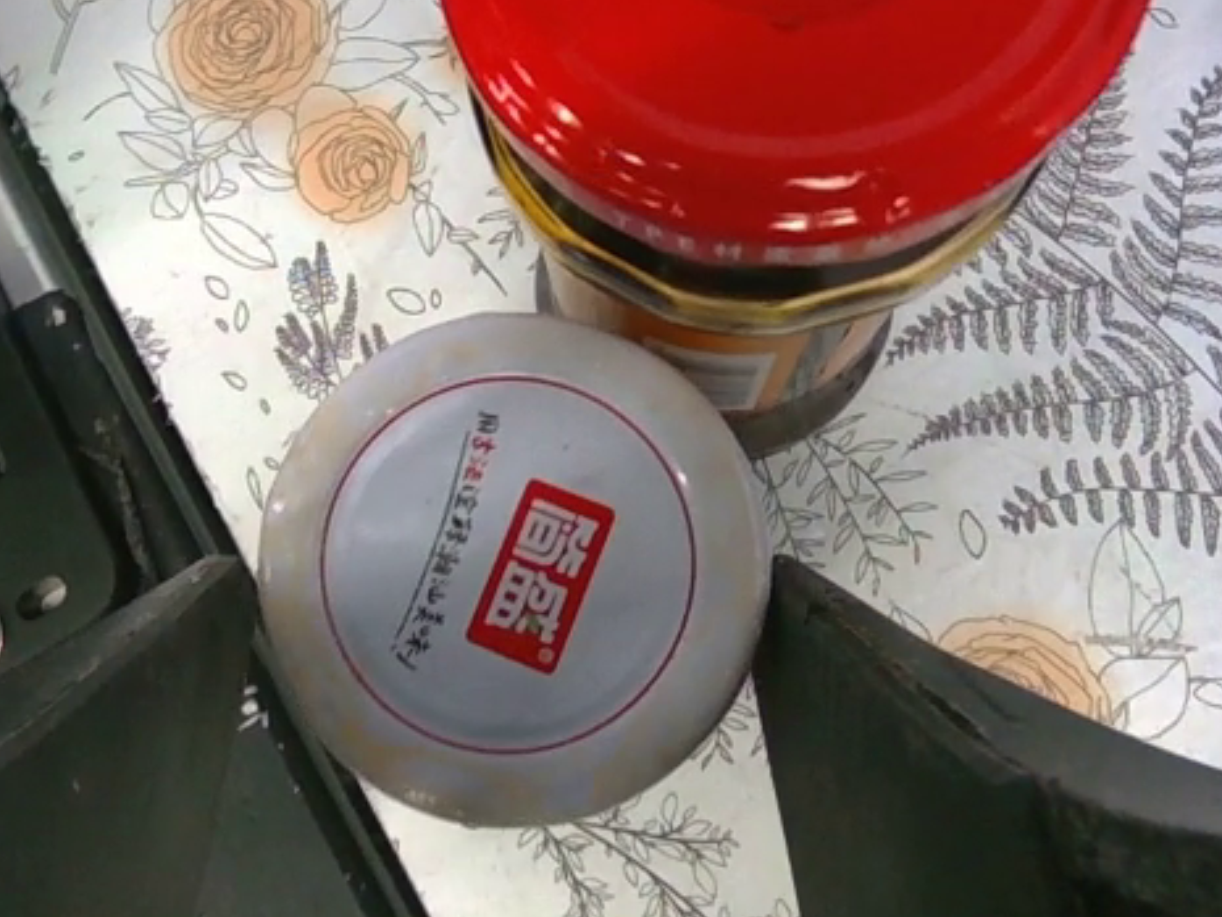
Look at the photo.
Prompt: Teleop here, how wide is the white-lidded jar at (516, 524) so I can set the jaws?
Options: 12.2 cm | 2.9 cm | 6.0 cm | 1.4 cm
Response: 6.0 cm

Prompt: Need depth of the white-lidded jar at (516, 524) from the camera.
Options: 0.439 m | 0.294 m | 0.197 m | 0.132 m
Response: 0.132 m

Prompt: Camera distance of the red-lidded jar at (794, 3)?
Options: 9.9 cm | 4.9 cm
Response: 9.9 cm

